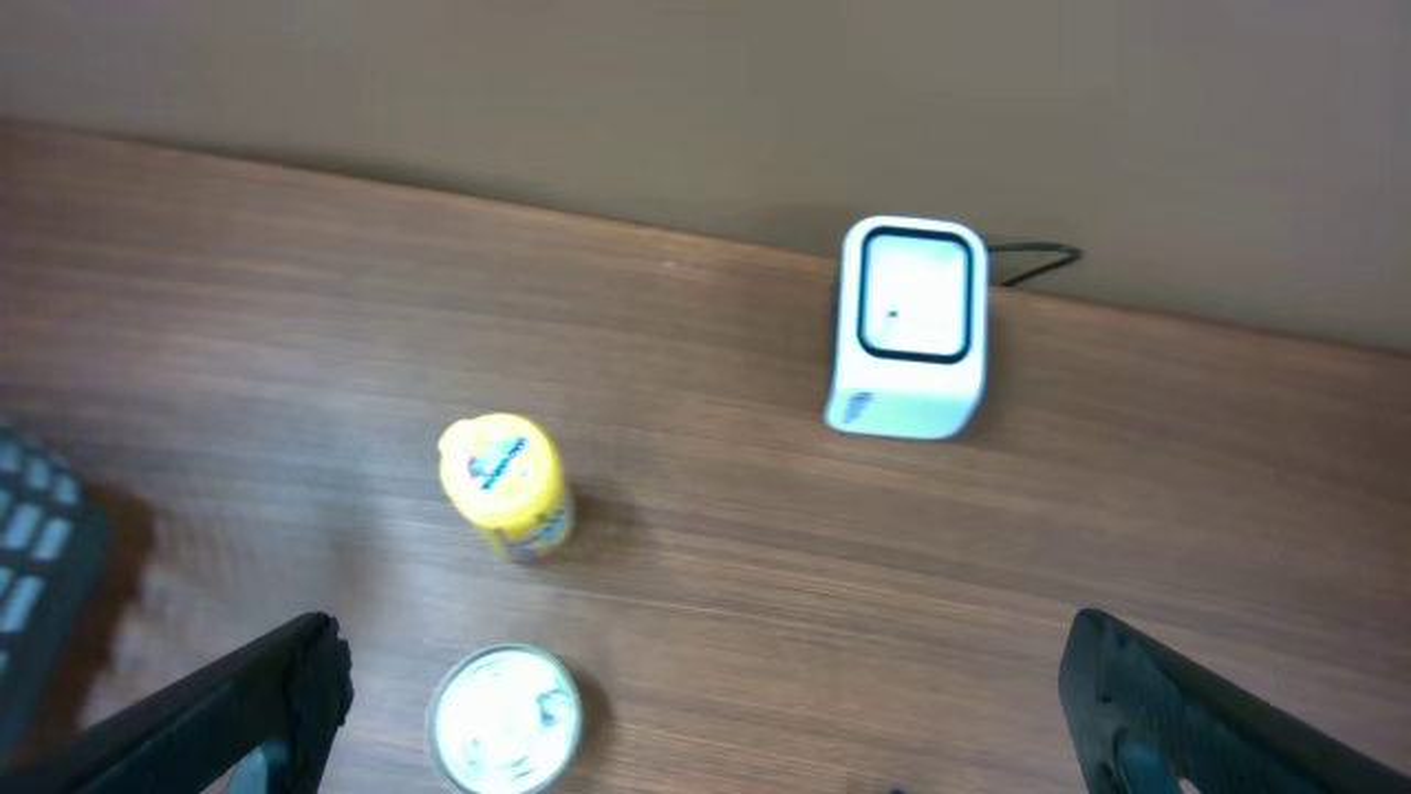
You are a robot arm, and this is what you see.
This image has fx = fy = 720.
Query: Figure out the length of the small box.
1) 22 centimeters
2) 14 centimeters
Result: 2) 14 centimeters
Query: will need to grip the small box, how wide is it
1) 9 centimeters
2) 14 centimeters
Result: 1) 9 centimeters
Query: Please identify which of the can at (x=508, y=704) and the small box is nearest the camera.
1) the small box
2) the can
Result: 2) the can
